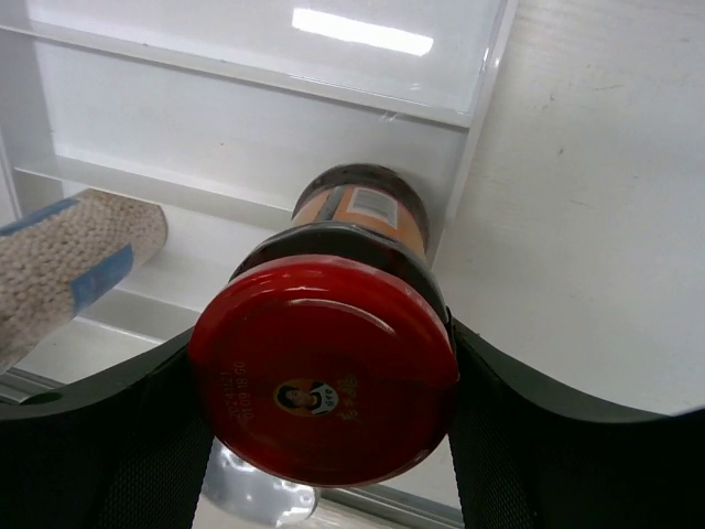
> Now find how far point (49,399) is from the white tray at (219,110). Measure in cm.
21.8
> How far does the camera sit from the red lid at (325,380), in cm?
10.0
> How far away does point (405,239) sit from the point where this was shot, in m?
0.149
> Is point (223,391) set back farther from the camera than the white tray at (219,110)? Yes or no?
No.
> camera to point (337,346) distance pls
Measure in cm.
9.5
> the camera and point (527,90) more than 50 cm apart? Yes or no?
No.
